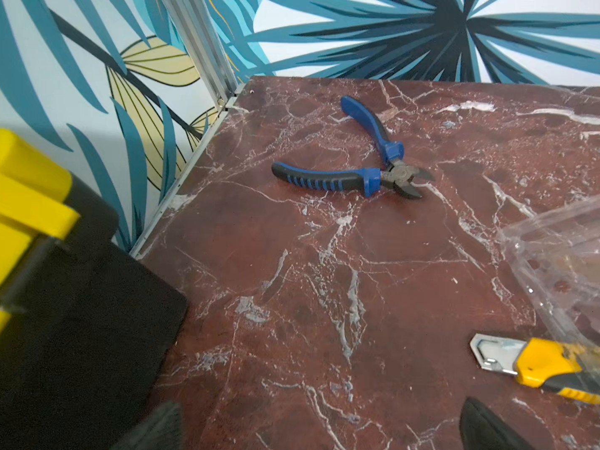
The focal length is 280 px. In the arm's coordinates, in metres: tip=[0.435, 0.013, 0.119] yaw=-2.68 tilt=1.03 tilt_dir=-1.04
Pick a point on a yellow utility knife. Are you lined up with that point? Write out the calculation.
Yellow utility knife: at (572, 376)
Going straight down, the gripper lands at: (338, 423)
Error right in the image ≈ 0.136 m
Error up in the image ≈ 0.020 m
Image right, in the arm's axes = (cos(yaw), sin(yaw)) = (cos(-2.68), sin(-2.68)) = (-0.895, -0.445)
Image up, in the arm's axes = (-sin(yaw), cos(yaw)) = (0.445, -0.895)
Move = error right × image right + error up × image up = 0.136 × (-0.895, -0.445) + 0.020 × (0.445, -0.895) = (-0.113, -0.078) m
Target = tip + move = (0.435, 0.013) + (-0.113, -0.078) = (0.322, -0.065) m
Length of the move = √((-0.113)² + (-0.078)²) = 0.137 m
Lined up (within 0.02 m)? 0.137 ≥ 0.02, so no
